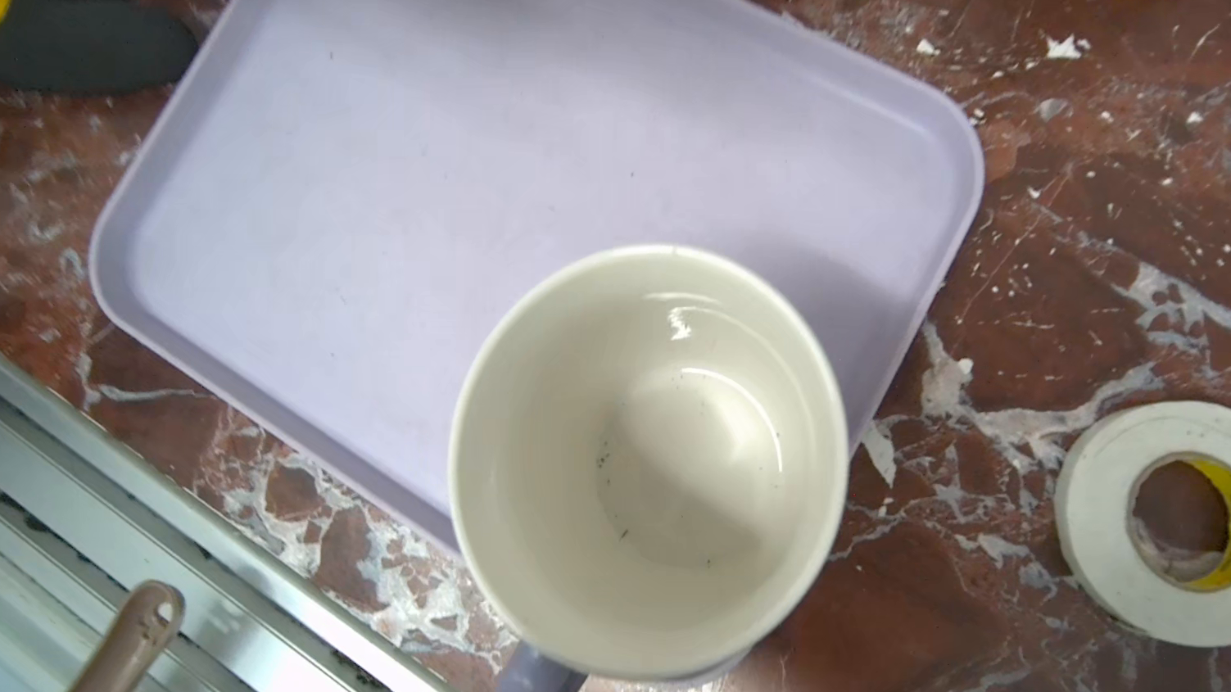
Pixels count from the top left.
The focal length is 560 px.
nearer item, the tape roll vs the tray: the tape roll
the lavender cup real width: 8.6 centimeters
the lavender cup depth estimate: 20.0 centimeters
